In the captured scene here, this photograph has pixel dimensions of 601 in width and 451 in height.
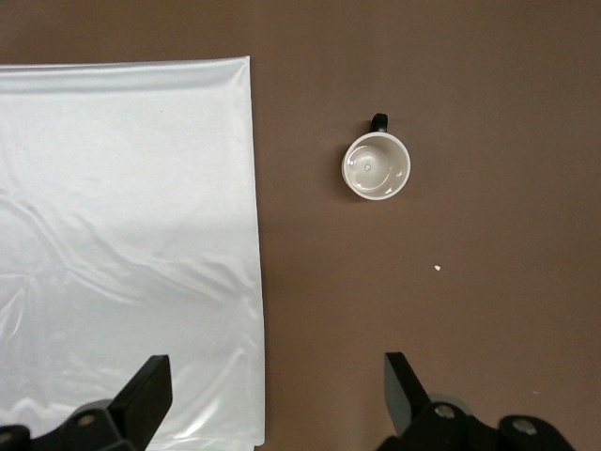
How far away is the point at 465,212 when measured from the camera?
23.79 inches

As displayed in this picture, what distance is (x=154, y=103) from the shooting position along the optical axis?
1.916 feet

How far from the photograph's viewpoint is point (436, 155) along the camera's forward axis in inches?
23.41

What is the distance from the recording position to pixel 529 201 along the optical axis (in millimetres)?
599

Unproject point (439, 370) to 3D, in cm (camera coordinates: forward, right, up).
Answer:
(64.1, 24.1, -25.5)

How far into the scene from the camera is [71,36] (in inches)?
22.66

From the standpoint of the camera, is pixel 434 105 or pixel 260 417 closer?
pixel 434 105

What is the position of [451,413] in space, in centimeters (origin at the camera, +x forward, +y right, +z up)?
(10.2, 4.2, -5.3)

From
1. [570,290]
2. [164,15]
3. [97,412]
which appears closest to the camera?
[97,412]

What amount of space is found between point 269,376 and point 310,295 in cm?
16.6

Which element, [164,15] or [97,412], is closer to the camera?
[97,412]

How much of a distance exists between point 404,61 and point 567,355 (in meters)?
0.580

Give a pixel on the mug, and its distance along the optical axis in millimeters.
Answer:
(376, 166), 591 millimeters

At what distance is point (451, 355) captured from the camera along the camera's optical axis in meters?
0.636

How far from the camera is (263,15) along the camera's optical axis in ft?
1.863

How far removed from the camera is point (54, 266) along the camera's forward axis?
62.0 centimetres

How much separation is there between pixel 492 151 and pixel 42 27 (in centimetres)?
75.1

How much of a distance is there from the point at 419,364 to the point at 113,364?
54.2cm
